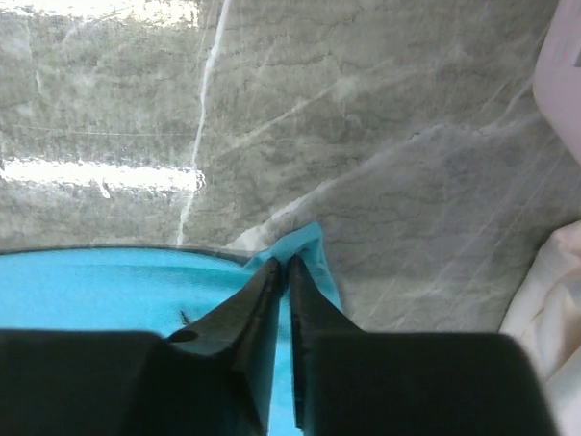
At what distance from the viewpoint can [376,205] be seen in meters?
0.140

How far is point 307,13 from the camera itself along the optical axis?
11.0 cm

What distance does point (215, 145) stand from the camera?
12.8cm

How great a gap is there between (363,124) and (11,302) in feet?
0.514

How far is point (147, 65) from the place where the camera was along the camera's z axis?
0.116 meters

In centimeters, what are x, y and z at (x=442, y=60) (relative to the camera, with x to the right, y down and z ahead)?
(4.7, -4.9, 11.6)

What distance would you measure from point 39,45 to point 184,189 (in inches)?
2.34

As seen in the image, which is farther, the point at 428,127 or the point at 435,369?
the point at 428,127

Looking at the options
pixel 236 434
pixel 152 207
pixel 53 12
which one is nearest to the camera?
pixel 236 434

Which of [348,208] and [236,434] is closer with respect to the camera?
[236,434]

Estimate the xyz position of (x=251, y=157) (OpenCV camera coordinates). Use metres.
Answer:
(-0.013, -0.021, 0.130)

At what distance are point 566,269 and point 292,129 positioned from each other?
11.4cm

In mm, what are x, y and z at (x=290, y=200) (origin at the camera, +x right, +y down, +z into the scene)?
(0, -6, 138)

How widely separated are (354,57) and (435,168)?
0.158ft

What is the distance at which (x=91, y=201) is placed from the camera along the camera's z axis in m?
0.137

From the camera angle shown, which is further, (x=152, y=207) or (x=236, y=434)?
(x=152, y=207)

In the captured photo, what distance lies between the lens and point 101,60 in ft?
0.379

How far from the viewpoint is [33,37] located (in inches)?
4.42

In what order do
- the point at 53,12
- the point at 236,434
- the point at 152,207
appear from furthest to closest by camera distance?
the point at 152,207, the point at 53,12, the point at 236,434

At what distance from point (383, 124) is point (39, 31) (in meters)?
0.108

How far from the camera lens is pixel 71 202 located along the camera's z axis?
0.451 ft

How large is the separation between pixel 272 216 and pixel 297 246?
16 mm

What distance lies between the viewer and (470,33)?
0.113 meters
